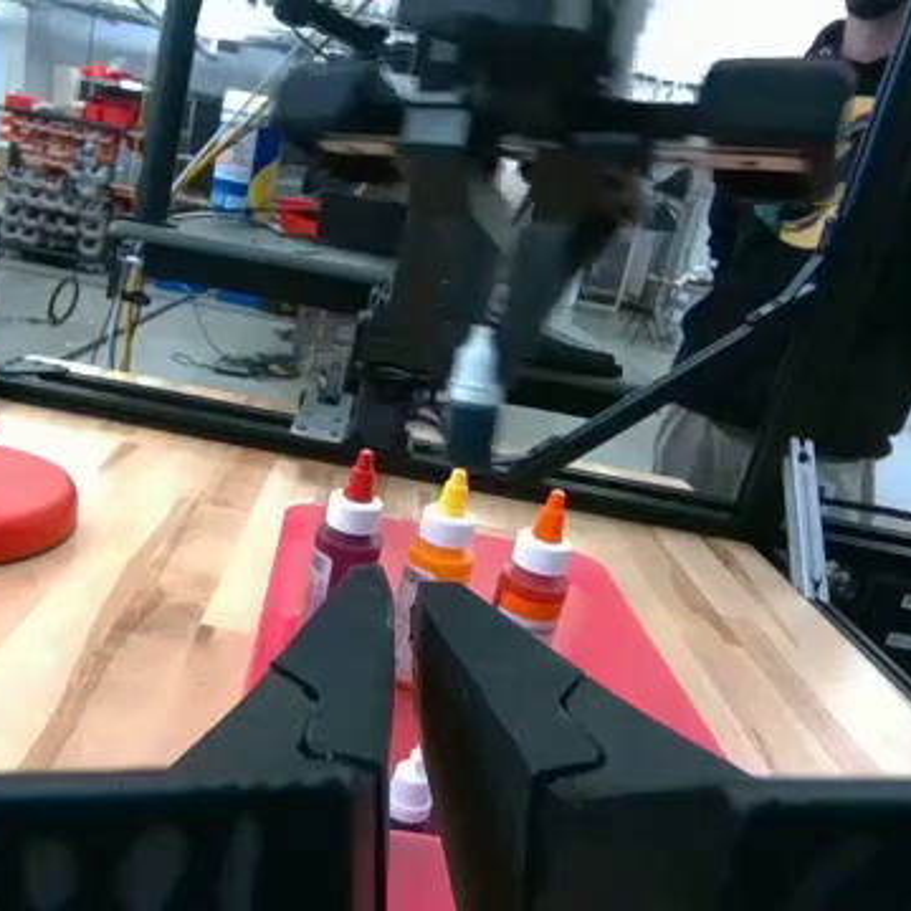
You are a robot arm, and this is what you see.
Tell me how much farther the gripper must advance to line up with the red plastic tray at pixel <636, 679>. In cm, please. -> 32.0 cm.
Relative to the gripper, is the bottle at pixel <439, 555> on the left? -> No.
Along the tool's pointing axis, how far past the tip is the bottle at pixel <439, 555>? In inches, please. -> 12.3 in.
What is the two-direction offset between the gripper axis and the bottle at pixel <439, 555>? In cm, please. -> Right: 4.6 cm / down: 14.7 cm.
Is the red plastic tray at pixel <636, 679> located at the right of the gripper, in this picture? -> Yes.
